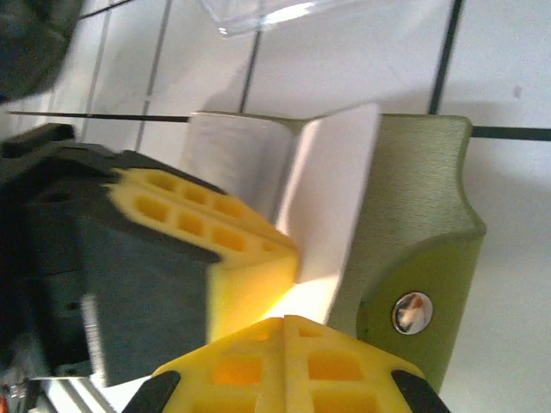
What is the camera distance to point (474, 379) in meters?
0.107

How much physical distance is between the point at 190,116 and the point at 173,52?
57 mm

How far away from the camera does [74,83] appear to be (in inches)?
13.23

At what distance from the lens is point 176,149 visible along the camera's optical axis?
0.714ft

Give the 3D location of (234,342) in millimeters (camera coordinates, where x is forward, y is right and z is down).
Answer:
(74, -9, 29)

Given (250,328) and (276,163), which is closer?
(250,328)

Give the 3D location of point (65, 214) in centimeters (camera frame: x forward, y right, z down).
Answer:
(8.2, -5.1, 0.1)

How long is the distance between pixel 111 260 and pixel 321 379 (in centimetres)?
5.6

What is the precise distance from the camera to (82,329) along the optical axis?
99 mm

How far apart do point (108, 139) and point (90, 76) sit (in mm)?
84

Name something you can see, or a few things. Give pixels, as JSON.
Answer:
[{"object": "card holder", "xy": [417, 214]}, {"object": "pale credit card", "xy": [331, 206]}]

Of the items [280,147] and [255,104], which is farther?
[255,104]

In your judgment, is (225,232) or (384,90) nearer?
(225,232)

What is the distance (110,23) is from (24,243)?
0.291 metres

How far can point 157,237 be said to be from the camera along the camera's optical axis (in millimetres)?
85

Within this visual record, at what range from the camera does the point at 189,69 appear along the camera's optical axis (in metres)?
0.219

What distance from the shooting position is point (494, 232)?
108 millimetres

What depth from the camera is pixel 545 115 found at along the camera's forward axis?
0.338 feet
